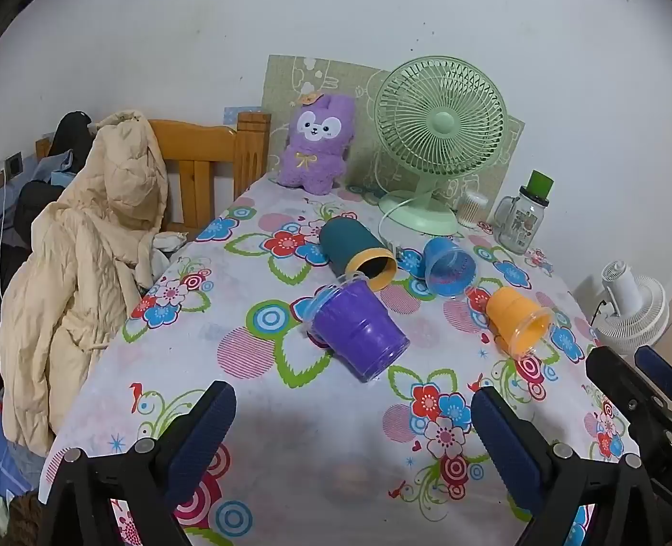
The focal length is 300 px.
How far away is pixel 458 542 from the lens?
13.9 cm

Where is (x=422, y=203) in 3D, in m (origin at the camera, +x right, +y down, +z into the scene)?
(0.175, -0.145, 0.575)

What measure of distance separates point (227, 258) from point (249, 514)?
307mm

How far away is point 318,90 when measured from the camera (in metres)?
0.565

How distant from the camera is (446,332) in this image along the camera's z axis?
33.1 cm

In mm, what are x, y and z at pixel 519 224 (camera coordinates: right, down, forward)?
(389, -112, 535)

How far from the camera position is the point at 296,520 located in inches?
5.90

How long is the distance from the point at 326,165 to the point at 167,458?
57.4cm

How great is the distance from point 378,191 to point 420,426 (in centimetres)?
55.5

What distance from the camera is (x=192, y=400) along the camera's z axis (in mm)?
212

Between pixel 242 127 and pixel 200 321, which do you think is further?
pixel 242 127

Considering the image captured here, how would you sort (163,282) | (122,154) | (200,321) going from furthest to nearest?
(122,154) > (163,282) > (200,321)

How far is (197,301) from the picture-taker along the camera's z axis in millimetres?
306

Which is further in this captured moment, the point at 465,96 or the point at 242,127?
the point at 242,127

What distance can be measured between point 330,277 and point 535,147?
23.92 inches

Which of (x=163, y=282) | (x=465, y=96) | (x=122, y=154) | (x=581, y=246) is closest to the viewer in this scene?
(x=163, y=282)

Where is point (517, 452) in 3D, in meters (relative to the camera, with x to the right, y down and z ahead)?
(0.055, 0.054, 0.065)

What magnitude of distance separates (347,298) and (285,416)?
11.5 centimetres

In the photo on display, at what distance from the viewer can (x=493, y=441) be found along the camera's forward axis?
0.265 ft

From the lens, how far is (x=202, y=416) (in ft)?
0.273

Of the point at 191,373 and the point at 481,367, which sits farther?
the point at 481,367

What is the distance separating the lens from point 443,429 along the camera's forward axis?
22.7 centimetres

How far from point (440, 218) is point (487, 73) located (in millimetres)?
369
